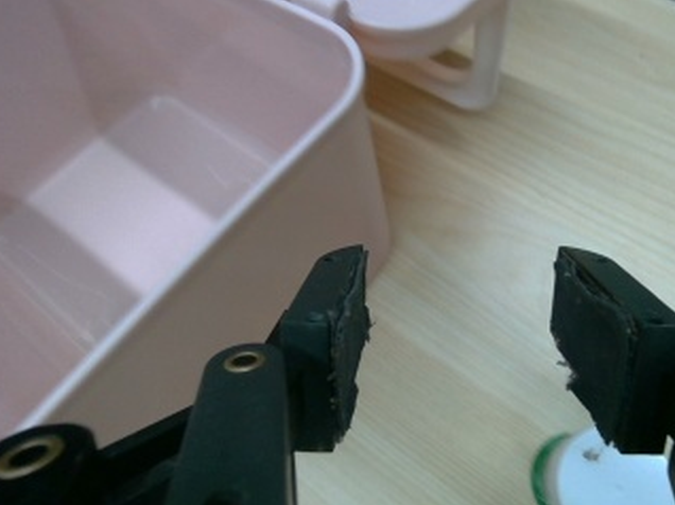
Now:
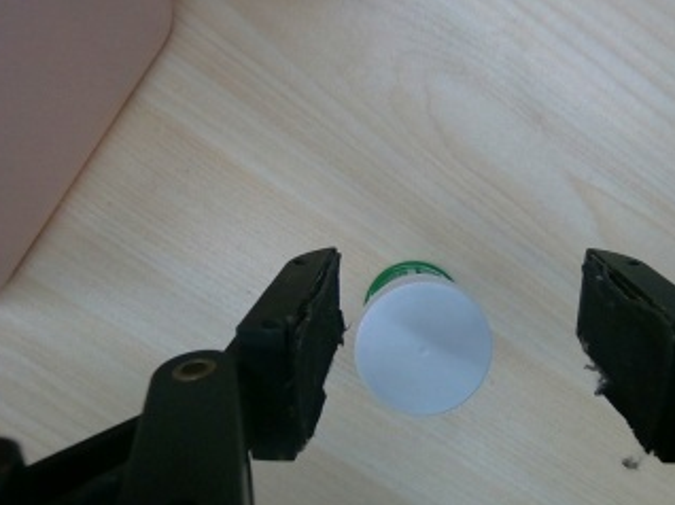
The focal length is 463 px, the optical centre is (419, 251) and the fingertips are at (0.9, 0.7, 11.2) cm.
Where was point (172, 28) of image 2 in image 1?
[386, 259]
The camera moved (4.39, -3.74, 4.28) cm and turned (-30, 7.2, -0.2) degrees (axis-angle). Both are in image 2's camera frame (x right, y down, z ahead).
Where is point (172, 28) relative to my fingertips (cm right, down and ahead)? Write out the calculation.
In image 1: (386, 259)
Lens distortion: small
Corrected for the turn = (386, 259) rotated by (30, -7.2, 0.2) degrees = (316, -9)
Shift in x = 316 - 172 = 144 px
Pixels from centre = 316 - 419 = -103 px
Depth = (focal length · move right - pixels from centre · move ahead) / shift = (463 · 4.39 - (-103) · 4.28) / 144 = (2032.57 - (-440.84)) / 144 = 2473.41 / 144 = 17.2 cm
Right of the camera ≈ -9.3 cm
Down from the camera ≈ -8.4 cm
From the fingertips = (right, down, depth) - fingertips = (-9.3, -8.4, 17.2) - (0.9, 0.7, 11.2) = (-10.2, -9.1, 6.0) cm
Is that point where the fingertips would close? no
